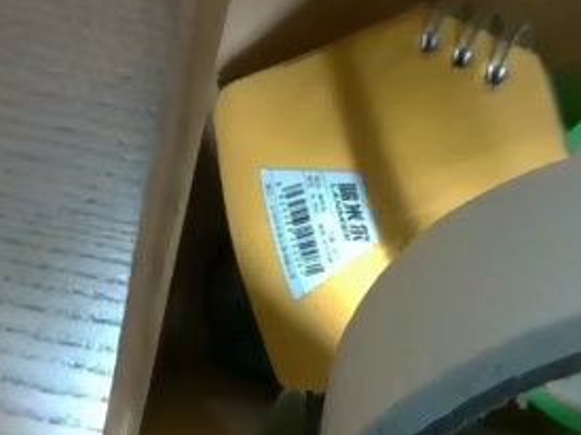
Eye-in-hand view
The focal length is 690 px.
Is the spot at (353,58) further away from the camera than the spot at (113,246)? (Y/N)
N.
How far back from the lens is the spot at (322,22)? (in millimeters) Digits only.
179
Hey, which is nearer the camera, the spot at (125,72) or the spot at (336,319)?
spot at (336,319)
For this image, determine the depth of the spot at (62,269). (in millimeters) Digits only.
195
Please give distance of the spot at (125,72) from the spot at (353,58). (in millimeters) Digits only.
70
If I drew a straight line from the spot at (336,319) to the spot at (62,269), how long would it be? (in millimeters) Digits only.
89
